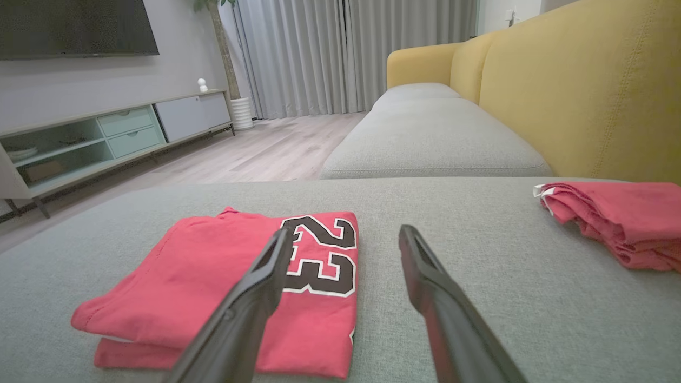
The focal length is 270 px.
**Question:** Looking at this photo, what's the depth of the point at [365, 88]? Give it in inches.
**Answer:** Maybe 141.8 in.

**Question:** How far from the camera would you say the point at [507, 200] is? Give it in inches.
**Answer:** 13.4 in or so.

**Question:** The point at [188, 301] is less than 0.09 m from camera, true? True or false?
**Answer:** false

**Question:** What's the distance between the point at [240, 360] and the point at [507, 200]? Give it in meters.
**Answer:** Roughly 0.372 m.

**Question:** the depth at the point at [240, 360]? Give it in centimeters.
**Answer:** I'd say 5.8 cm.

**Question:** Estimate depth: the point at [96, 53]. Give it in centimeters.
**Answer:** The camera is 195.6 cm from the point at [96, 53].

